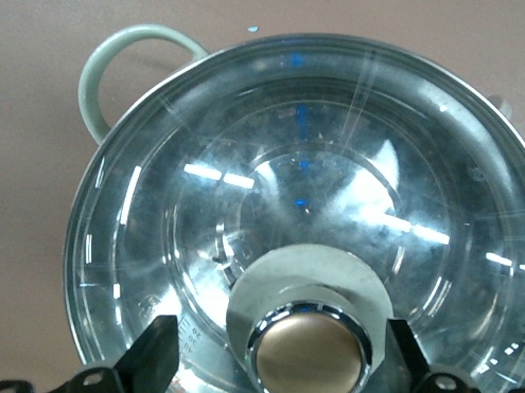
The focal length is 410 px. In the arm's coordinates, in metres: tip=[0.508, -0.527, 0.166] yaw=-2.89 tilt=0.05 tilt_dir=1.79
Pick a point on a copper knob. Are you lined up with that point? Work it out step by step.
Copper knob: pixel (310, 356)
Going straight down, the gripper lands at: (281, 345)
Offset right in the image ≈ 0.011 m
Offset up in the image ≈ 0.008 m (as if seen from straight overhead; perspective puts the point's pixel below the landing spot)
Image right, in the arm's axes = (cos(yaw), sin(yaw)) = (cos(-2.89), sin(-2.89)) = (-0.969, -0.249)
Image up, in the arm's axes = (-sin(yaw), cos(yaw)) = (0.249, -0.969)
Move = offset right × image right + offset up × image up = 0.011 × (-0.969, -0.249) + 0.008 × (0.249, -0.969) = (-0.009, -0.010) m
Target = tip + move = (0.508, -0.527) + (-0.009, -0.010) = (0.499, -0.537) m
Distance to move = √((-0.009)² + (-0.010)²) = 0.013 m
Lined up (within 0.02 m)? 0.013 < 0.02, so yes
